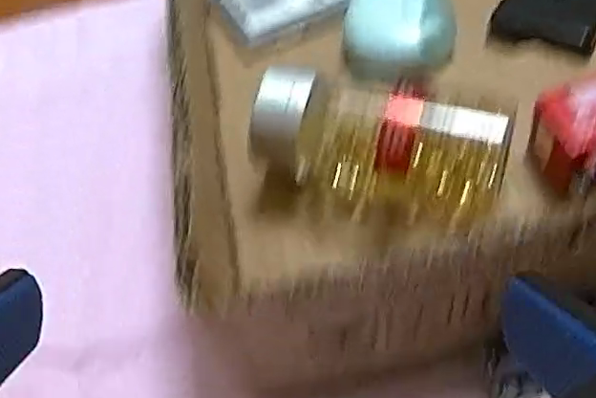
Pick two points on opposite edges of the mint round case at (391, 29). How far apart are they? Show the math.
True size: about 5.1 cm
Endpoints: (343, 29), (456, 29)
Size in pixels = 456 - 343 = 113 px
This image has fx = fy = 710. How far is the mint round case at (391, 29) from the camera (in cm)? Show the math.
Distance = focal length * true size / size in pixels = 710 * 5.1 / 113 = 32.0 cm
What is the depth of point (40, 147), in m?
0.340
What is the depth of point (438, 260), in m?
0.183
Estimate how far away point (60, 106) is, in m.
0.358
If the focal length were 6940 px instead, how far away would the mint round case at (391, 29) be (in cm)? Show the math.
Distance = focal length * true size / size in pixels = 6940 * 5.1 / 113 = 313.2 cm
